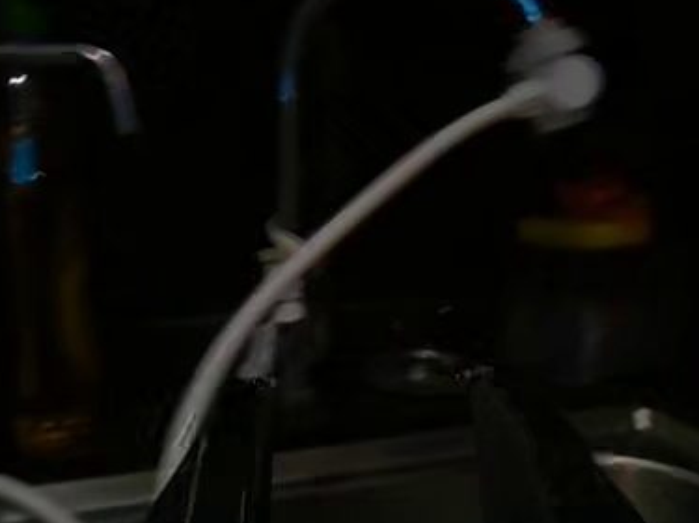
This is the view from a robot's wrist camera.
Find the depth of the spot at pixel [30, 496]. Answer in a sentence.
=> From the viewpoint of this photo, the spot at pixel [30, 496] is 415 mm away.
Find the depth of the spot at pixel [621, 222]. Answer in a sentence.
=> From the viewpoint of this photo, the spot at pixel [621, 222] is 548 mm away.
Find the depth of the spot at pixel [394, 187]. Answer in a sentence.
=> From the viewpoint of this photo, the spot at pixel [394, 187] is 403 mm away.
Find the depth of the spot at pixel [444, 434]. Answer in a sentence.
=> From the viewpoint of this photo, the spot at pixel [444, 434] is 508 mm away.
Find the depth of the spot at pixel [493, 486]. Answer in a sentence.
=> From the viewpoint of this photo, the spot at pixel [493, 486] is 95 mm away.
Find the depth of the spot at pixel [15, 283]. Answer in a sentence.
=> From the viewpoint of this photo, the spot at pixel [15, 283] is 425 mm away.
